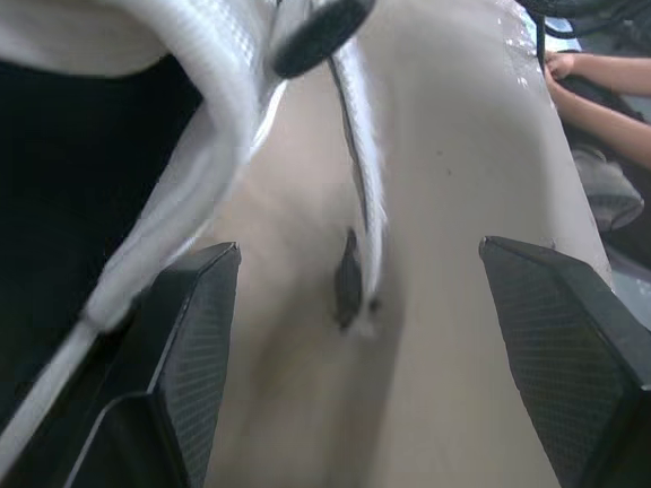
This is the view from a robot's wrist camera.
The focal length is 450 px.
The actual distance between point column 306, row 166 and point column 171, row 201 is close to 3.3 inches.
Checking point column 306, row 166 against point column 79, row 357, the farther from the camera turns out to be point column 306, row 166.
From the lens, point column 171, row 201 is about 2.7 inches away.
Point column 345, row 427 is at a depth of 4.0 inches.
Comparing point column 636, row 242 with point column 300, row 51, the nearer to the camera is point column 300, row 51.
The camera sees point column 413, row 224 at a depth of 5.9 inches.
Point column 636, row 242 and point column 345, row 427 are 39.6 inches apart.
